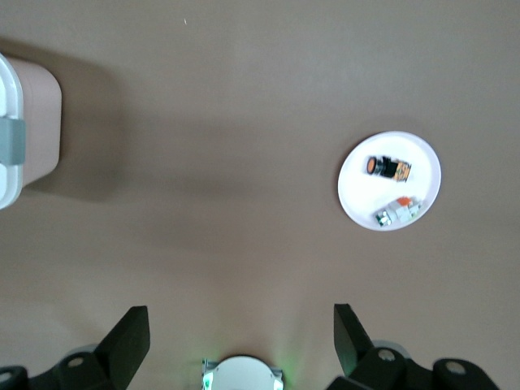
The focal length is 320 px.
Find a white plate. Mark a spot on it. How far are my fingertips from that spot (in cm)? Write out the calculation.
Where the fingertips would meet: pixel (241, 310), depth ≈ 16.4 cm
White plate: pixel (363, 192), depth ≈ 58.9 cm
Forward = object depth - fingertip depth = 58.9 - 16.4 = 42.5 cm
Right of the fingertips ≈ 20.1 cm
Down from the fingertips ≈ -6.6 cm
Total distance = sqrt(forward^2 + right^2 + down^2) = sqrt(42.5^2 + 20.1^2 + (-6.6)^2) = 47.5 cm
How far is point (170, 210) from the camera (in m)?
0.614
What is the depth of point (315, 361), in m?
0.722
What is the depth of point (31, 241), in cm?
64.5
